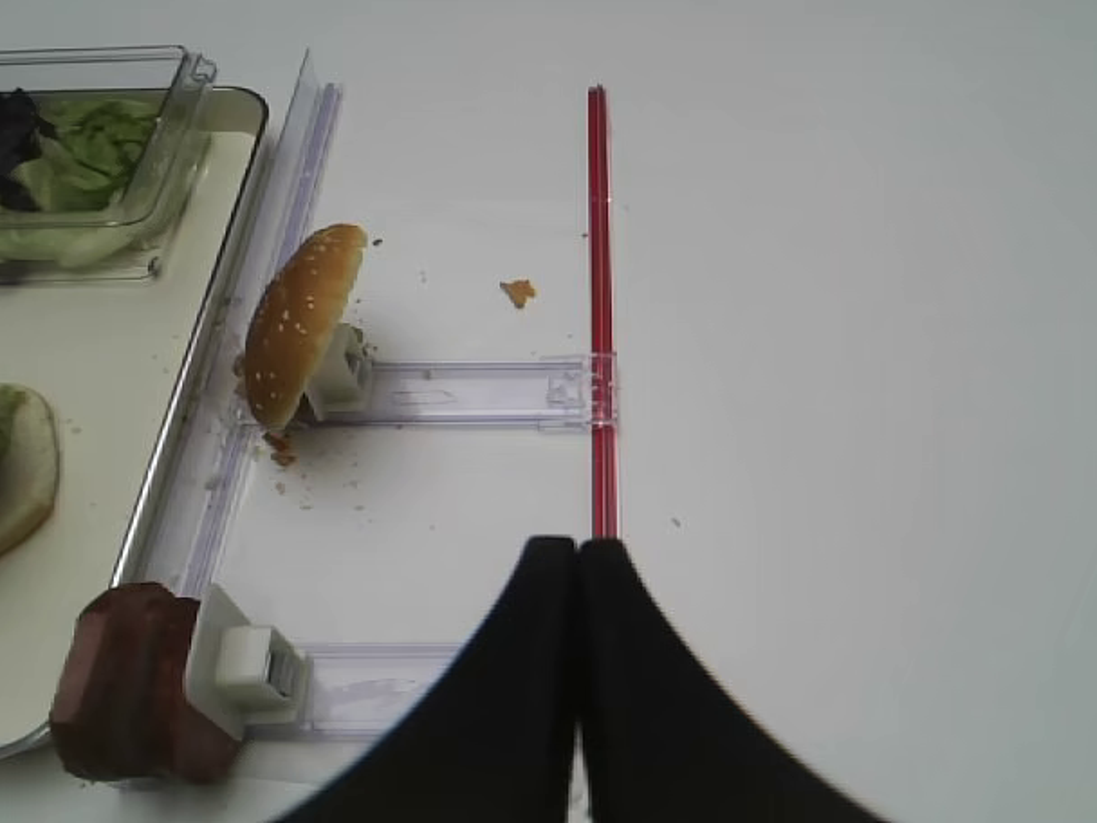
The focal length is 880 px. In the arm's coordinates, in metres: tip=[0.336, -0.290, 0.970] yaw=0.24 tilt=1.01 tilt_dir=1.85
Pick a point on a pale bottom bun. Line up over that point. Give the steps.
Pale bottom bun: pixel (29, 466)
Spot straight below the gripper: below the picture
Offset right in the picture ≈ -0.242 m
Offset up in the picture ≈ 0.143 m
Picture right, in the arm's axes = (cos(yaw), sin(yaw)) = (cos(0.24), sin(0.24)) = (0.971, 0.238)
Picture up, in the arm's axes = (-sin(yaw), cos(yaw)) = (-0.238, 0.971)
Move = offset right · picture right + offset up · picture up = -0.242 · (0.971, 0.238) + 0.143 · (-0.238, 0.971) = (-0.269, 0.081) m
Goal = tip + move = (0.336, -0.290) + (-0.269, 0.081) = (0.067, -0.209) m
Distance to move = √((-0.269)² + 0.081²) = 0.281 m
Lined up before the move (within 0.02 m)? 0.281 ≥ 0.02, so no
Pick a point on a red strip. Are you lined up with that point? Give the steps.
Red strip: pixel (599, 127)
Spot straight below the gripper: below the picture
Offset right in the picture ≈ 0.000 m
Offset up in the picture ≈ 0.379 m
Picture right, in the arm's axes = (cos(yaw), sin(yaw)) = (cos(0.24), sin(0.24)) = (0.971, 0.238)
Picture up, in the arm's axes = (-sin(yaw), cos(yaw)) = (-0.238, 0.971)
Move = offset right · picture right + offset up · picture up = 0.000 · (0.971, 0.238) + 0.379 · (-0.238, 0.971) = (-0.090, 0.368) m
Goal = tip + move = (0.336, -0.290) + (-0.090, 0.368) = (0.246, 0.078) m
Distance to move = √((-0.090)² + 0.368²) = 0.379 m
Lined up (within 0.02 m)? 0.379 ≥ 0.02, so no
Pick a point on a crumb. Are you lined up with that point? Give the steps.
Crumb: pixel (520, 291)
Spot straight below the gripper: below the picture
Offset right in the picture ≈ -0.042 m
Offset up in the picture ≈ 0.250 m
Picture right, in the arm's axes = (cos(yaw), sin(yaw)) = (cos(0.24), sin(0.24)) = (0.971, 0.238)
Picture up, in the arm's axes = (-sin(yaw), cos(yaw)) = (-0.238, 0.971)
Move = offset right · picture right + offset up · picture up = -0.042 · (0.971, 0.238) + 0.250 · (-0.238, 0.971) = (-0.100, 0.233) m
Goal = tip + move = (0.336, -0.290) + (-0.100, 0.233) = (0.236, -0.057) m
Distance to move = √((-0.100)² + 0.233²) = 0.254 m
Lined up (within 0.02 m)? 0.254 ≥ 0.02, so no
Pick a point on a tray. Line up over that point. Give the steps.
Tray: pixel (147, 331)
Spot straight below the gripper: below the picture
Offset right in the picture ≈ -0.223 m
Offset up in the picture ≈ 0.225 m
Picture right, in the arm's axes = (cos(yaw), sin(yaw)) = (cos(0.24), sin(0.24)) = (0.971, 0.238)
Picture up, in the arm's axes = (-sin(yaw), cos(yaw)) = (-0.238, 0.971)
Move = offset right · picture right + offset up · picture up = -0.223 · (0.971, 0.238) + 0.225 · (-0.238, 0.971) = (-0.270, 0.165) m
Goal = tip + move = (0.336, -0.290) + (-0.270, 0.165) = (0.066, -0.125) m
Distance to move = √((-0.270)² + 0.165²) = 0.316 m
Lined up before the move (within 0.02 m)? 0.316 ≥ 0.02, so no
